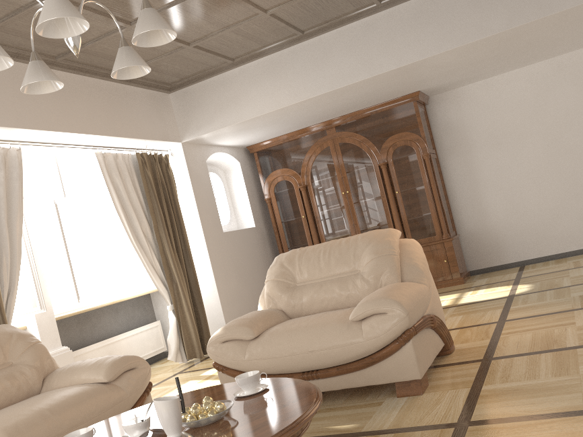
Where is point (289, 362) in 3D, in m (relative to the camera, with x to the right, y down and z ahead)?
(-0.01, 0.82, 3.40)

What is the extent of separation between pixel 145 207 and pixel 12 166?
152 centimetres

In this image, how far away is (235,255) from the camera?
7.08 meters

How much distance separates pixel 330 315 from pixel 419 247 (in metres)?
0.88

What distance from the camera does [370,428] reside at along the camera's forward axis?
2821mm

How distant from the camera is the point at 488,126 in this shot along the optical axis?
283 inches

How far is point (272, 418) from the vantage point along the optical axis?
2.01m

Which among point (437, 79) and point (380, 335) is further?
point (437, 79)

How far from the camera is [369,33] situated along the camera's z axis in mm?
5681

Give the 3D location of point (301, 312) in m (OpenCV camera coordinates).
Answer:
(0.07, 0.62, 3.95)

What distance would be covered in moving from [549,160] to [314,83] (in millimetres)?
3038

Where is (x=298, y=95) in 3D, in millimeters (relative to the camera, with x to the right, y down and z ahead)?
(72, -1233, 6023)

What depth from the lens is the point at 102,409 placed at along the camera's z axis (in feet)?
10.2

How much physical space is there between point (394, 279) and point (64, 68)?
3415 mm

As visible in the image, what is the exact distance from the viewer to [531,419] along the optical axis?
2435 millimetres

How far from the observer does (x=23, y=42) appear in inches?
181

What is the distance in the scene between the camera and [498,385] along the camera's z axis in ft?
9.75

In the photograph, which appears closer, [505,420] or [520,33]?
[505,420]

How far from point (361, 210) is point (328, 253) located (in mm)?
3400

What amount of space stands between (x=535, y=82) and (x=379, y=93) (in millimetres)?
1960

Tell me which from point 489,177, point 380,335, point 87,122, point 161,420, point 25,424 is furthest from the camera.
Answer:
point 489,177

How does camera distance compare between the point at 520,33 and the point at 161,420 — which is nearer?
the point at 161,420

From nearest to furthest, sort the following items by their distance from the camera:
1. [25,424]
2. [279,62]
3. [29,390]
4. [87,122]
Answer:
[25,424]
[29,390]
[87,122]
[279,62]
